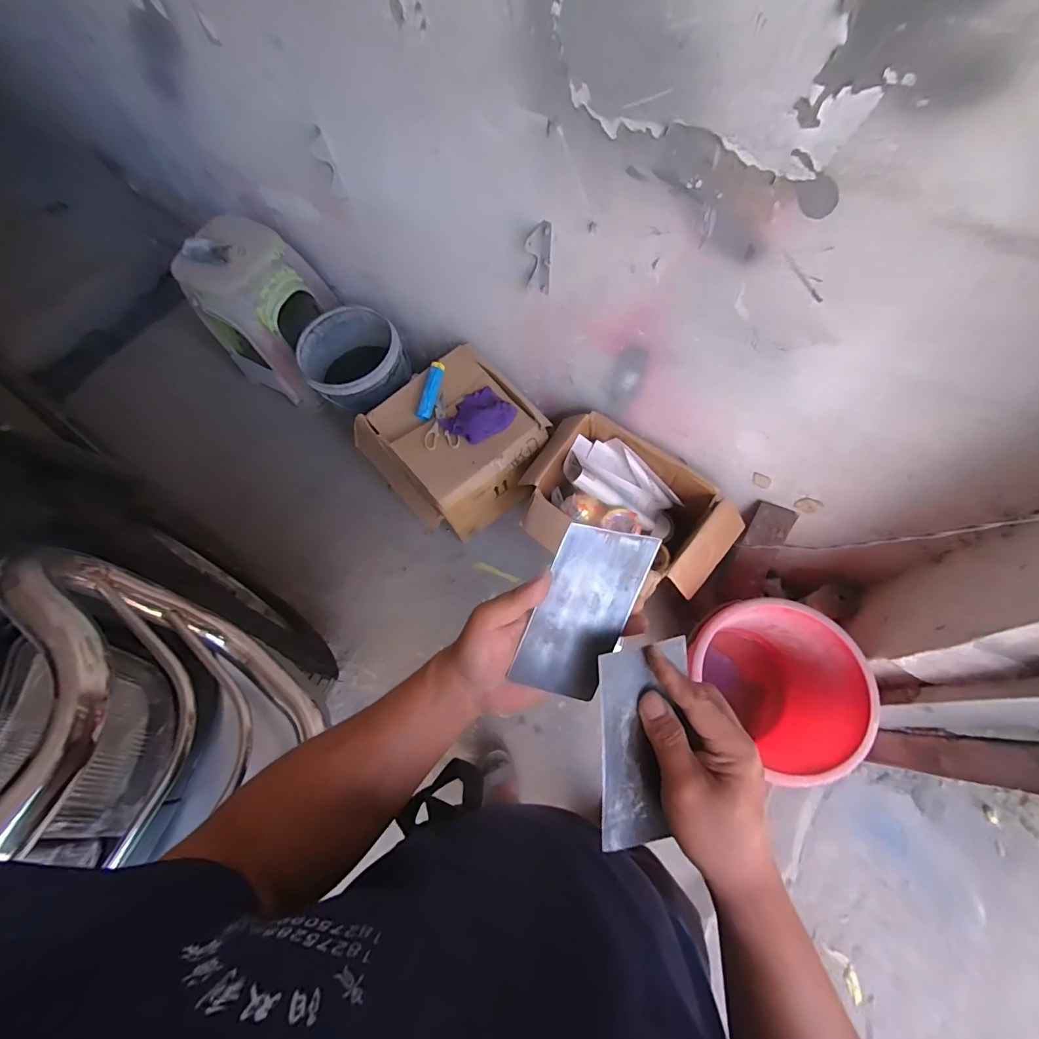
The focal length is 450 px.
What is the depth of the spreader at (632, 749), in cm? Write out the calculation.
Endpoints: (640, 639), (640, 847)
Actual size ≈ 14.6 cm
Size in the image = 847 - 639 = 208 px
Depth = focal length * actual size / size in the image = 450 * 14.6 / 208 = 31.6 cm
